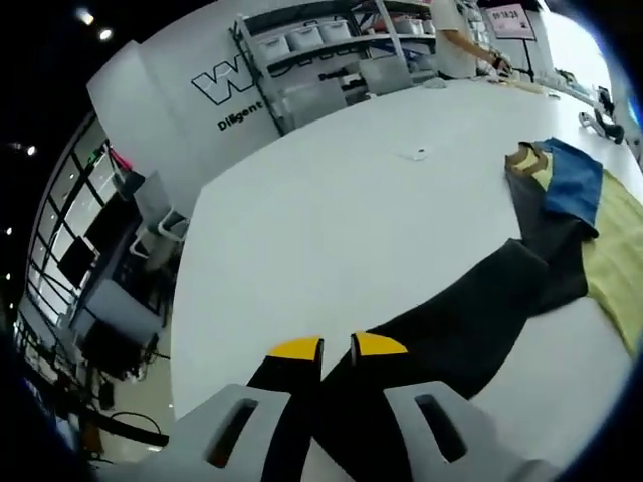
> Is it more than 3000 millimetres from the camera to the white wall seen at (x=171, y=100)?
No.
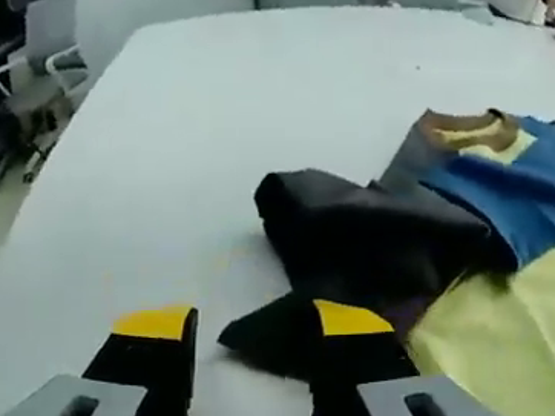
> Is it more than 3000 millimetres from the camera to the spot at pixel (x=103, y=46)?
No.
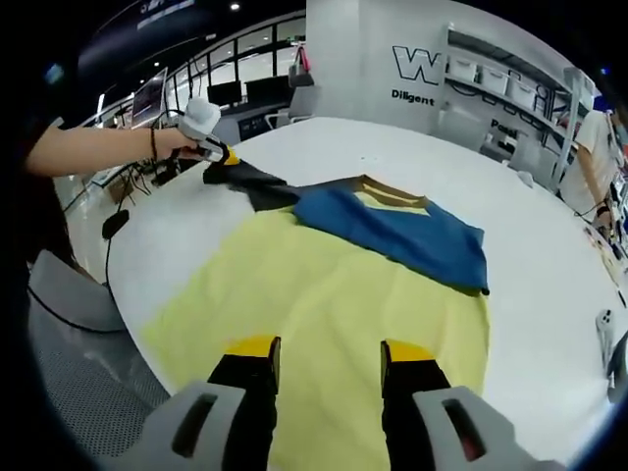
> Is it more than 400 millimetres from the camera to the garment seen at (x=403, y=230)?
No.
